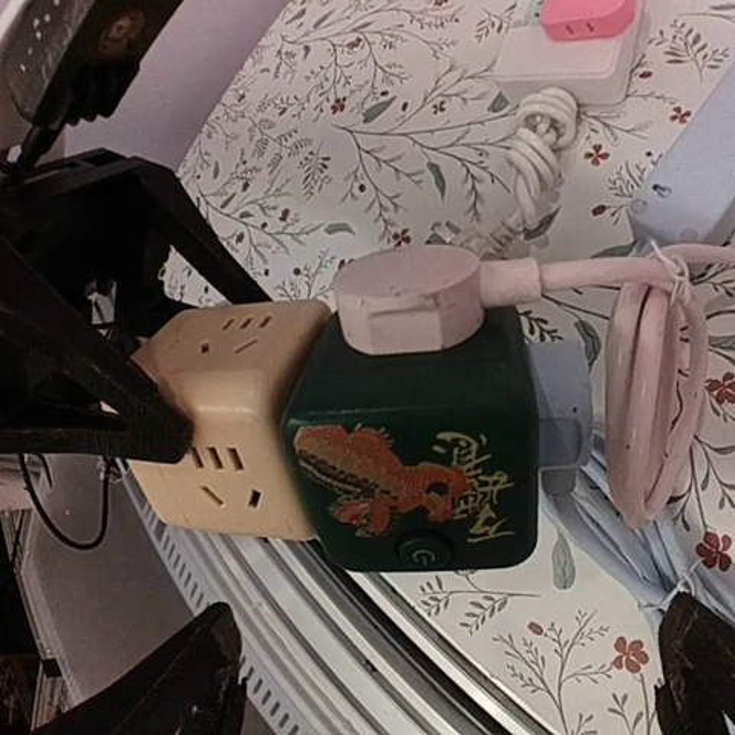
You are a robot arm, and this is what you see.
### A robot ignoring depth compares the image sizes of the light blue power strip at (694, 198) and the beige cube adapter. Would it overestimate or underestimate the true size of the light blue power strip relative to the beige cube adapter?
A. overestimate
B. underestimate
B.

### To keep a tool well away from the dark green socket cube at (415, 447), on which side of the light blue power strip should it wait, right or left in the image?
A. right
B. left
A.

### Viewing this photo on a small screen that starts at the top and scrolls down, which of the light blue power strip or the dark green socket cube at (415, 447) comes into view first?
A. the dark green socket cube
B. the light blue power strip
B.

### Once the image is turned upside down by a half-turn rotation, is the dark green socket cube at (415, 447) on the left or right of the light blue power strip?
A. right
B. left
A.

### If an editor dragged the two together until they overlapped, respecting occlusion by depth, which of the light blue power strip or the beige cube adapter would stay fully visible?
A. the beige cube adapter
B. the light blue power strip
A.

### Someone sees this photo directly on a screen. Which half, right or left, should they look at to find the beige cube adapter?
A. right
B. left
B.

